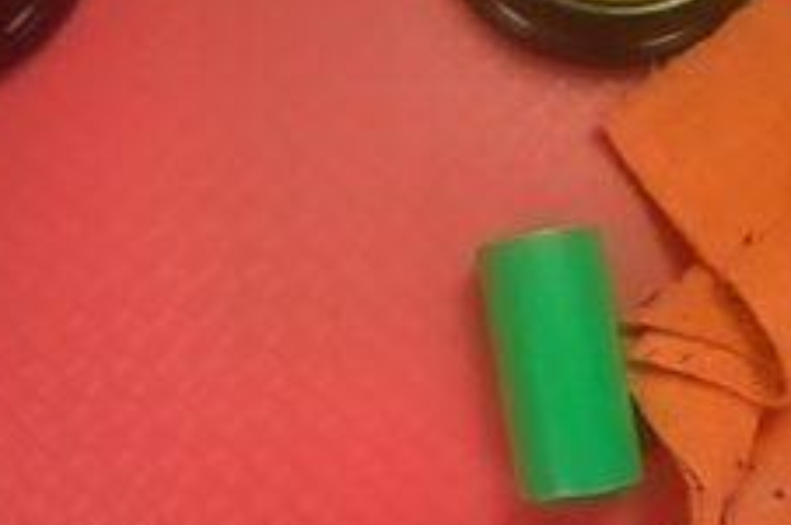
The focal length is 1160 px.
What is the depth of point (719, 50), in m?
0.266
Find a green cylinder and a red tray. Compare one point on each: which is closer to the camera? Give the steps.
Green cylinder: at (551, 302), depth ≈ 25.2 cm
Red tray: at (99, 337), depth ≈ 27.9 cm
Compare the depths: 25.2 < 27.9
Closer to the camera: green cylinder
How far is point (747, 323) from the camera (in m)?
0.255
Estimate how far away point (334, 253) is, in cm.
28.2
